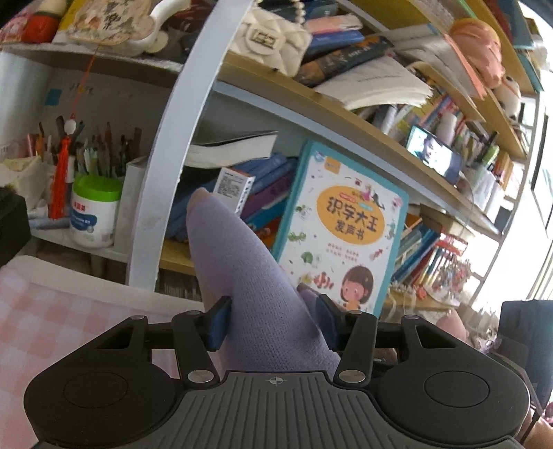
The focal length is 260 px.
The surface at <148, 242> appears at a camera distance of 30 cm.
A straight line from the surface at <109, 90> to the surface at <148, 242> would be 43 cm long.
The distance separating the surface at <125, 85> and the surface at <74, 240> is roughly 37 cm.
